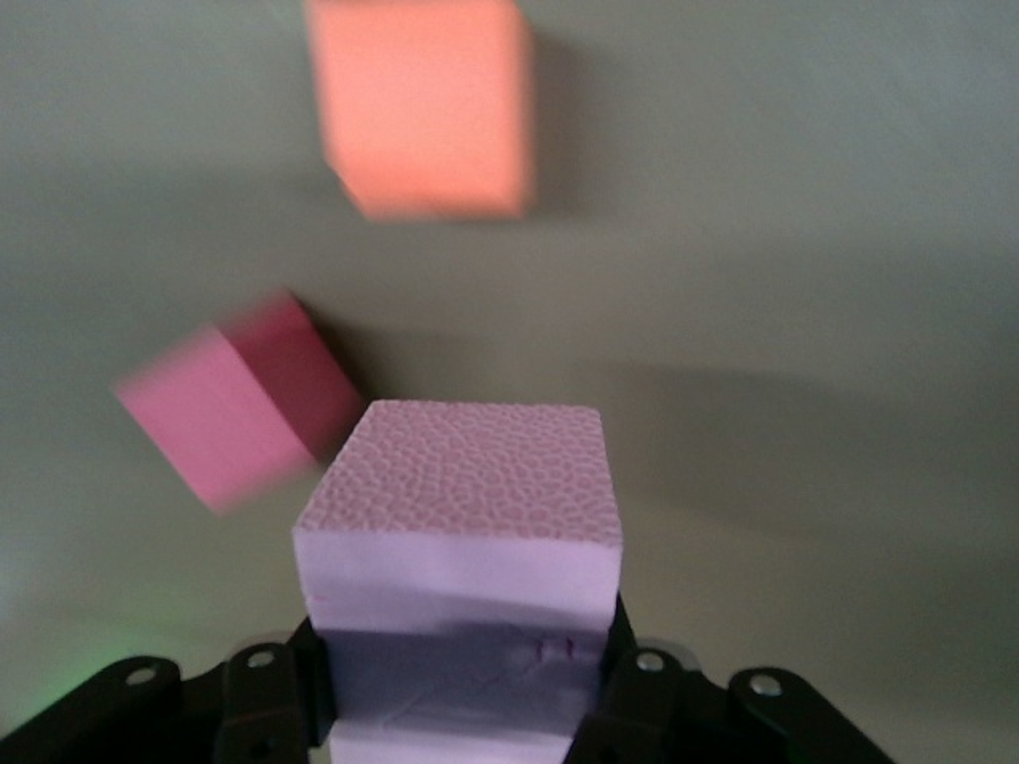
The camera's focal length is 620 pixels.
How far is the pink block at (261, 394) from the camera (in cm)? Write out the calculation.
Physical size: about 7.9 cm
Edge pixels: (165, 455), (328, 353)
Size in the image = sqrt((328 - 165)^2 + (455 - 353)^2) = 192 px
Depth = focal length * physical size / size in the image = 620 * 7.9 / 192 = 25.5 cm
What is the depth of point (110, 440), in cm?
32.9
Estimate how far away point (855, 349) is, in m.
0.262
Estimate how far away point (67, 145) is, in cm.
26.9
